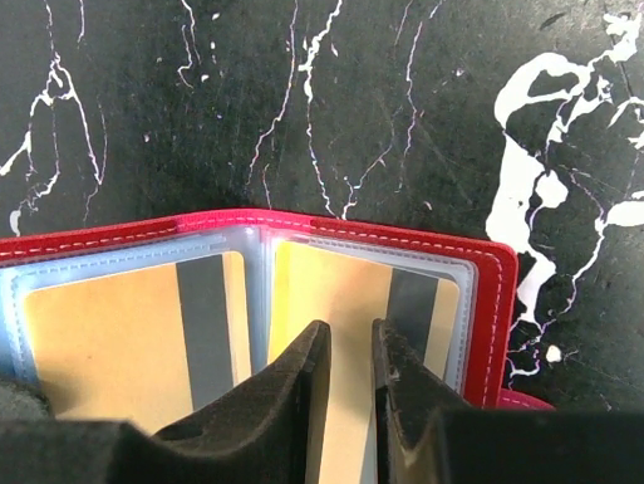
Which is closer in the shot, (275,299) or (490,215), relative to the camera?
(490,215)

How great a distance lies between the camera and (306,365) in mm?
105

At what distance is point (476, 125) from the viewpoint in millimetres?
132

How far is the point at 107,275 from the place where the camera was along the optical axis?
132 millimetres

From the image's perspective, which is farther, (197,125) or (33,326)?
(197,125)

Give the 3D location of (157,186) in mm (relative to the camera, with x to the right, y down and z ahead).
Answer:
(-52, -17, 180)

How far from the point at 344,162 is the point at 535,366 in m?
0.07

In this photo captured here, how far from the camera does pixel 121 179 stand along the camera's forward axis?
0.18 metres

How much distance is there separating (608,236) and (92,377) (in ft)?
0.42

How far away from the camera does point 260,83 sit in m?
0.15

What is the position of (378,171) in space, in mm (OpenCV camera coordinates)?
(15, -19, 146)

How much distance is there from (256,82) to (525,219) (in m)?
0.08

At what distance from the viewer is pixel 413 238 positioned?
0.14 metres

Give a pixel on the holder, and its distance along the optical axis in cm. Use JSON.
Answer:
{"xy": [490, 294], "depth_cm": 13.7}

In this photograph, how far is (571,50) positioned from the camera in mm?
119

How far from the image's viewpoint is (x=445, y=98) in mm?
134

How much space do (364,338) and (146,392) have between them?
5.8 cm

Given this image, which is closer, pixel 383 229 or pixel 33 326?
pixel 33 326
